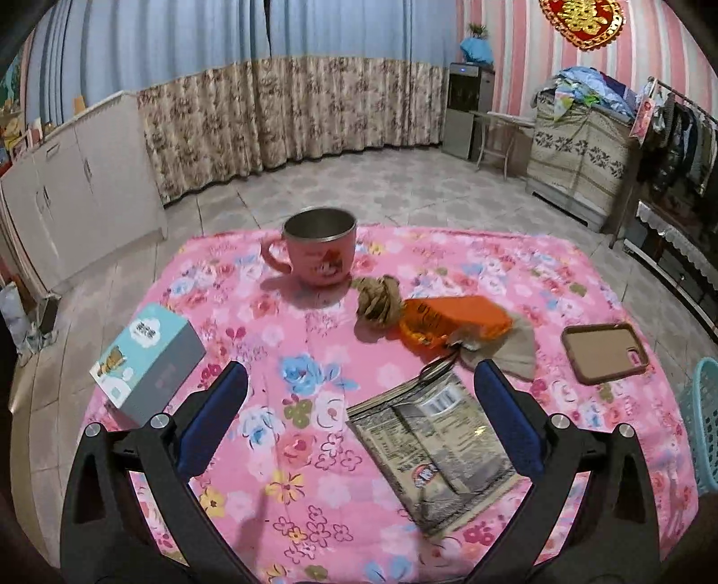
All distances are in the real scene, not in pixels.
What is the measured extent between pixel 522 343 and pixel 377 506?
0.190m

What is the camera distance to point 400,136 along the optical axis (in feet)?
8.068

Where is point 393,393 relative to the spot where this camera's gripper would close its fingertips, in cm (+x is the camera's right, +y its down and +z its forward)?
(2.8, 5.0, 7.7)

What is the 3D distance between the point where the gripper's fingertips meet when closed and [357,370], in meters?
0.107

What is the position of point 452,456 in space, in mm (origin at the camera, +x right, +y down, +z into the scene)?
(65, 119, 159)

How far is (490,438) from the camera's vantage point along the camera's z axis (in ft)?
0.544

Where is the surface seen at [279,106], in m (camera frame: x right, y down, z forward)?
(-0.609, -1.375, 1.745)

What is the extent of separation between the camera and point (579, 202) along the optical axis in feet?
4.838

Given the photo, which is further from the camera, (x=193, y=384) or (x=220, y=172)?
(x=220, y=172)

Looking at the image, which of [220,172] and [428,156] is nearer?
[220,172]

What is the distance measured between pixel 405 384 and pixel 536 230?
5.317 feet

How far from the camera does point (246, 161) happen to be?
73.78 inches

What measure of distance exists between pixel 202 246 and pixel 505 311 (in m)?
0.419

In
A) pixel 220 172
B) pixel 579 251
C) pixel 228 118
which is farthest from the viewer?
pixel 220 172

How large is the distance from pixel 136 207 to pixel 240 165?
0.943 m

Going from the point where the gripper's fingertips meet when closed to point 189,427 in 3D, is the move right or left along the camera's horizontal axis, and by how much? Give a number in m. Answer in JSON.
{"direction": "left", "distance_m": 0.048}

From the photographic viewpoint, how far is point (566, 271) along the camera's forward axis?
332 millimetres

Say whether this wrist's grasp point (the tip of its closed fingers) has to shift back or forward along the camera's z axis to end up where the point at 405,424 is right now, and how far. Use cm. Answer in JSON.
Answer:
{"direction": "forward", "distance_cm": 5.4}

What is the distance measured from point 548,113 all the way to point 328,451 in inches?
90.28

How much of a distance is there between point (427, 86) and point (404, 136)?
1.994 ft

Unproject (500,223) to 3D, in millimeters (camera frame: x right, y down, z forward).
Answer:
(812, -359, 1427)

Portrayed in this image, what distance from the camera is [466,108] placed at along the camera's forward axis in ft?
7.012

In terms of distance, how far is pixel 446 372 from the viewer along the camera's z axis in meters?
0.221

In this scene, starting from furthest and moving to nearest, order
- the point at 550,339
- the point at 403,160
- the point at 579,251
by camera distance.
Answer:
the point at 403,160 → the point at 579,251 → the point at 550,339

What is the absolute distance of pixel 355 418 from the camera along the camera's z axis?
0.191 metres

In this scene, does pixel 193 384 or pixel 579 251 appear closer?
pixel 193 384

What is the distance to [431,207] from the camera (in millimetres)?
1530
